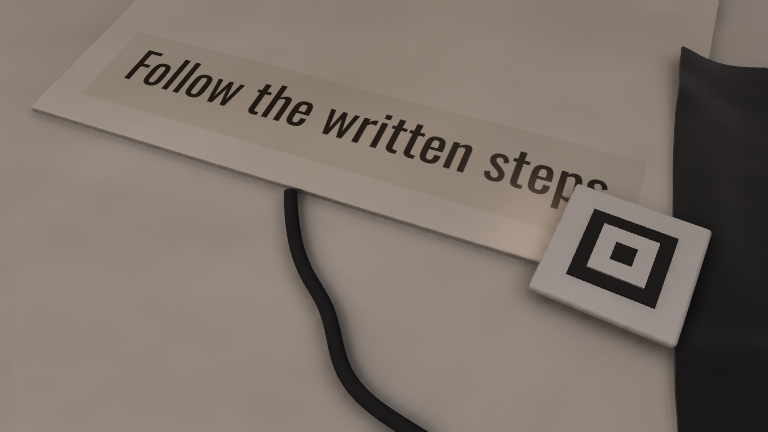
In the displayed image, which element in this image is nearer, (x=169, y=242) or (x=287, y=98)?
(x=169, y=242)

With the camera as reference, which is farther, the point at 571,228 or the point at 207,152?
the point at 207,152

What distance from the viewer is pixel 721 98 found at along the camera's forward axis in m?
0.375

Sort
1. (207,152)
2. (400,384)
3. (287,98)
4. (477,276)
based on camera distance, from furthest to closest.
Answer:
(287,98) → (207,152) → (477,276) → (400,384)

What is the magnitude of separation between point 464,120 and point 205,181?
14.5cm

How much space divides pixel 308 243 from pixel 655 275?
16.2 cm

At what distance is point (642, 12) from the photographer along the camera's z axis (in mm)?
420

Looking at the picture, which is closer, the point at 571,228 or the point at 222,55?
the point at 571,228

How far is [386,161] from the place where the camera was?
353mm

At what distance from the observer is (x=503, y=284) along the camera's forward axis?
0.310 meters

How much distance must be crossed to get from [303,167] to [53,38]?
20.8 cm

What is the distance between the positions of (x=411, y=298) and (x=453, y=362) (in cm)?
3.6

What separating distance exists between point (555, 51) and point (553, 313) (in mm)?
177

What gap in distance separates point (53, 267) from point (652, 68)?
0.344 metres

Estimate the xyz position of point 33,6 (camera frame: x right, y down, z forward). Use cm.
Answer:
(-23.8, -14.2, 45.1)

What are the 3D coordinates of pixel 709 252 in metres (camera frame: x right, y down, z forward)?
(0.153, 0.017, 0.312)

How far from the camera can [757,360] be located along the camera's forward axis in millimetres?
282

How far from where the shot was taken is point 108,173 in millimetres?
359

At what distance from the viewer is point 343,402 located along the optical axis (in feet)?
0.915

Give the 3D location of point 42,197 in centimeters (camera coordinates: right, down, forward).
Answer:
(-18.0, -1.0, 35.0)

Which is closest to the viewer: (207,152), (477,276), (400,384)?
(400,384)

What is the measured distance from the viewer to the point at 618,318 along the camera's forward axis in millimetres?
288

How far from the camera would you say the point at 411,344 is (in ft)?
0.964
